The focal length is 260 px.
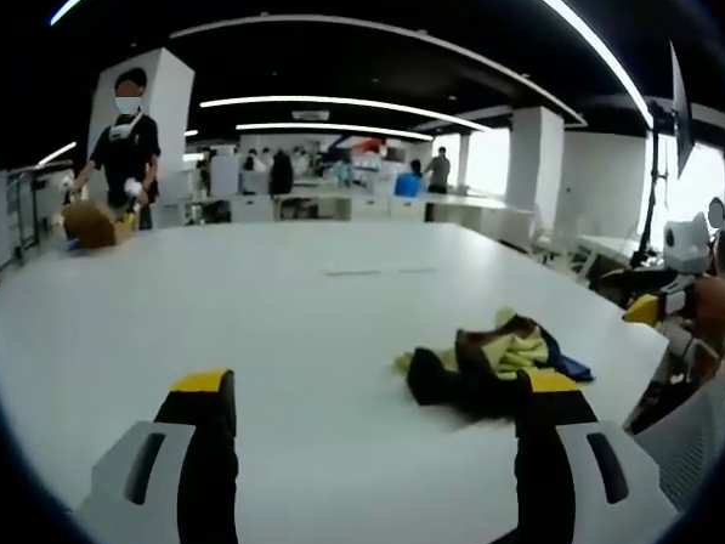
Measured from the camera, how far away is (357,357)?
336mm

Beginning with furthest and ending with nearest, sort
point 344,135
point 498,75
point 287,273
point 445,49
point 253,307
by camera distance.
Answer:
point 344,135
point 498,75
point 445,49
point 287,273
point 253,307

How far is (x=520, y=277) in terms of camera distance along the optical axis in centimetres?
63.2

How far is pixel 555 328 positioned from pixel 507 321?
0.539ft

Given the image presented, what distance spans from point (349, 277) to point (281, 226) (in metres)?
0.613

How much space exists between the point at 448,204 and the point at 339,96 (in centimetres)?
314.1

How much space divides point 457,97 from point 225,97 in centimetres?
410.8

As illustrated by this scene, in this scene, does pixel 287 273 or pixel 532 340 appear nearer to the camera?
pixel 532 340

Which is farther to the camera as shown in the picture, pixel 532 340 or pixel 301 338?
pixel 301 338

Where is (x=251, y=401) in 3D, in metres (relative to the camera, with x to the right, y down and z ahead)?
(-0.127, 0.147, 0.248)

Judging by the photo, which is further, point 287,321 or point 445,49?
point 445,49

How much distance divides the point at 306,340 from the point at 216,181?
7.732 ft

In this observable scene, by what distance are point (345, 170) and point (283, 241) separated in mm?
4906

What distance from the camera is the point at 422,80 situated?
3151 millimetres

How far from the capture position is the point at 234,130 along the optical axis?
472.4 centimetres

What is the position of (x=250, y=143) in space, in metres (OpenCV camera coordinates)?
(-2.737, -3.066, 5.272)

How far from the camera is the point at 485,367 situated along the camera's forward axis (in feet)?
0.819

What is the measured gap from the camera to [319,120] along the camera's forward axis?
16.838 ft

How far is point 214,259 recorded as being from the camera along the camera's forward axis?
65.7 cm

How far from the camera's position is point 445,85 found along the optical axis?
125.62 inches

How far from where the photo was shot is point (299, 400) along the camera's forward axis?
0.845ft

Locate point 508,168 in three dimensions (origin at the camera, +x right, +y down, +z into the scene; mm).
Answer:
(2578, -1840, 3789)

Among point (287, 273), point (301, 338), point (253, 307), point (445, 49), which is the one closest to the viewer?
point (301, 338)
